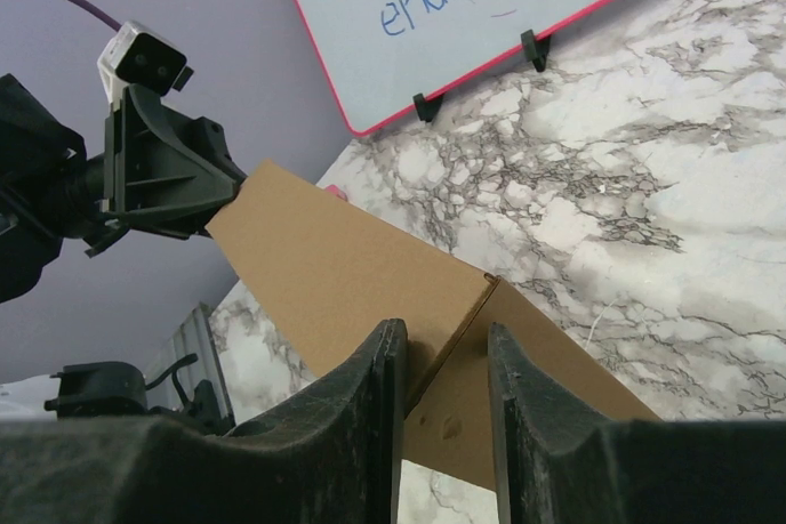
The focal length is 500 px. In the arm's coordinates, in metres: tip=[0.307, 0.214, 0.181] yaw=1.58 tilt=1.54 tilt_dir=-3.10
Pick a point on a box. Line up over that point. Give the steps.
Box: pixel (337, 273)
Where the gripper would land: (449, 333)
Offset right in the image ≈ -0.054 m
Offset up in the image ≈ 0.042 m
Image right, in the arm's axes = (cos(yaw), sin(yaw)) = (cos(1.58), sin(1.58)) = (-0.009, 1.000)
Image up, in the arm's axes = (-sin(yaw), cos(yaw)) = (-1.000, -0.009)
Move = offset right * image right + offset up * image up = -0.054 * (-0.009, 1.000) + 0.042 * (-1.000, -0.009) = (-0.042, -0.054) m
New position = tip + move = (0.307, 0.214) + (-0.042, -0.054) = (0.265, 0.160) m
Length of the move = sqrt((-0.042)^2 + (-0.054)^2) = 0.068 m
Already lined up (within 0.02 m)? 0.068 >= 0.02, so no
